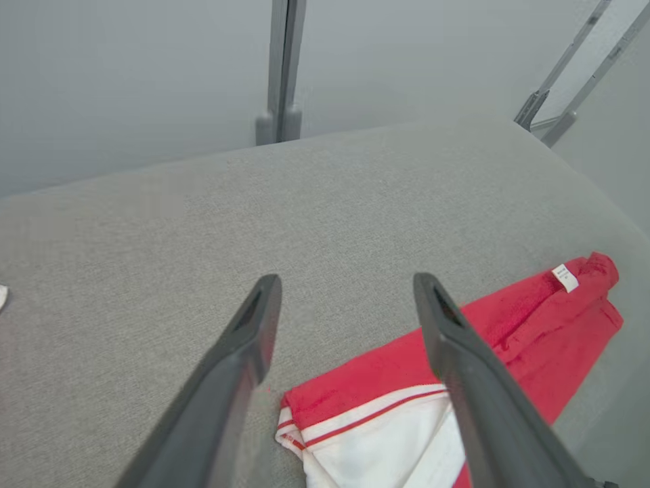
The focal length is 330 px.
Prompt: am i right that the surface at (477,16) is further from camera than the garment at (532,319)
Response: Yes.

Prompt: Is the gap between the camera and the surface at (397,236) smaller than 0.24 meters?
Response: No.

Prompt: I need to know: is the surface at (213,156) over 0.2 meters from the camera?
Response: Yes.

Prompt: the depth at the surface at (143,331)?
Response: Roughly 0.283 meters.

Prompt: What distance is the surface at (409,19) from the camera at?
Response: Roughly 0.718 meters.

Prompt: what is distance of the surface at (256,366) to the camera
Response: Roughly 0.081 meters.

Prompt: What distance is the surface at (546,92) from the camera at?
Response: Roughly 1.118 meters.

